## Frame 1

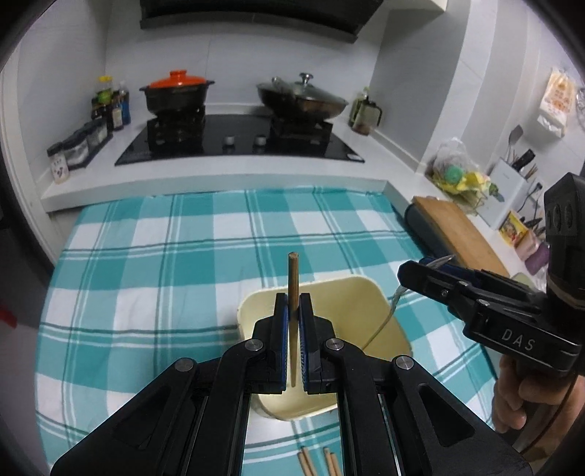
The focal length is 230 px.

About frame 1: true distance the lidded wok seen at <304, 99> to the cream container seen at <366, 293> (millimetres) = 560
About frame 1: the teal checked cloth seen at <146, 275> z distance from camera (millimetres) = 327
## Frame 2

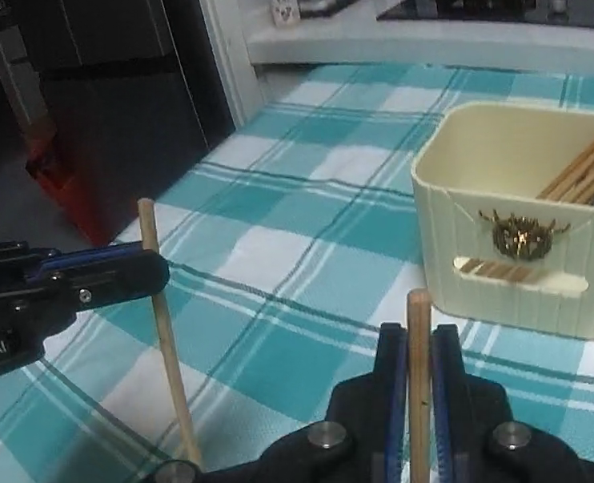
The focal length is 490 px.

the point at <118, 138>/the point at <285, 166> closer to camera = point at <285, 166>
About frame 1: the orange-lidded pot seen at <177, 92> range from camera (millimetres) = 481
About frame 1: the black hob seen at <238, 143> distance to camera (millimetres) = 605
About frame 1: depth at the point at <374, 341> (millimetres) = 240
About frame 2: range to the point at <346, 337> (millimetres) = 389
